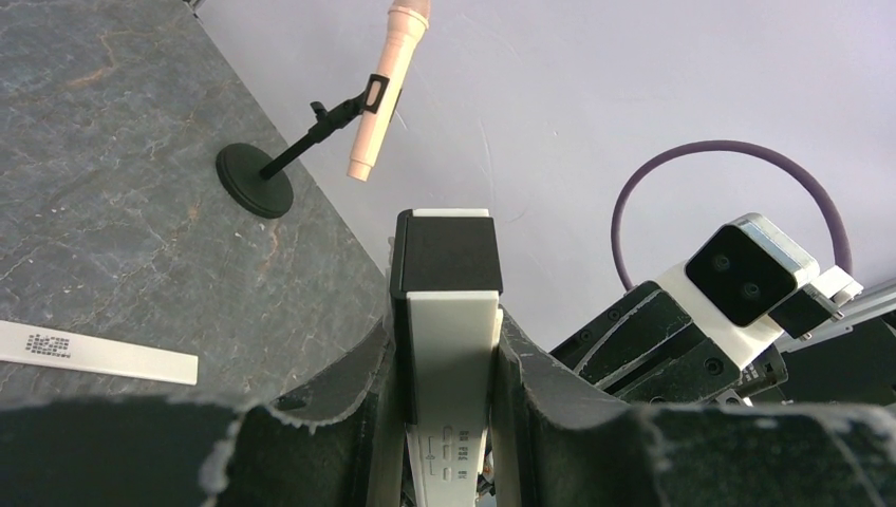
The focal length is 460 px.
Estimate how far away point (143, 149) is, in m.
0.501
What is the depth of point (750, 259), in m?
0.214
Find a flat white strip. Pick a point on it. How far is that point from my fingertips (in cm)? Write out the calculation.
Where the fingertips would meet: pixel (448, 313), depth ≈ 14.9 cm
Flat white strip: pixel (96, 354), depth ≈ 35.9 cm
Ahead = object depth − fingertip depth = 35.9 − 14.9 = 21.0 cm
Right of the fingertips ≈ -28.4 cm
Down from the fingertips ≈ 6.1 cm
Straight-line distance = √(ahead² + right² + down²) = √(21.0² + (-28.4)² + 6.1²) = 35.8 cm
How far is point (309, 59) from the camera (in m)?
0.769
